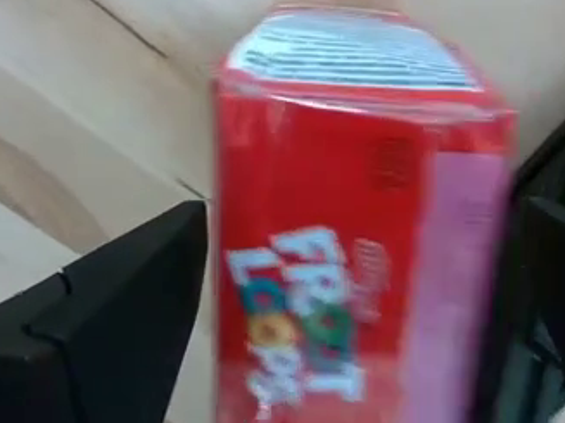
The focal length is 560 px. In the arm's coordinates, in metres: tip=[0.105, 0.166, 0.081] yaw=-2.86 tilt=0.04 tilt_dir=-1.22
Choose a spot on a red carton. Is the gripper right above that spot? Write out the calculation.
Red carton: at (367, 125)
Where the gripper would land: (376, 232)
Error right in the picture ~ -0.004 m
Error up in the picture ~ 0.029 m
Picture right, in the arm's axes = (cos(yaw), sin(yaw)) = (cos(-2.86), sin(-2.86)) = (-0.961, -0.278)
Picture up, in the arm's axes = (-sin(yaw), cos(yaw)) = (0.278, -0.961)
Move = error right * picture right + error up * picture up = -0.004 * (-0.961, -0.278) + 0.029 * (0.278, -0.961) = (0.012, -0.027) m
Goal = tip + move = (0.105, 0.166) + (0.012, -0.027) = (0.117, 0.139) m
Length of the move = sqrt(0.012**2 + (-0.027)**2) = 0.030 m
Lined up (within 0.02 m)? 0.030 >= 0.02, so no
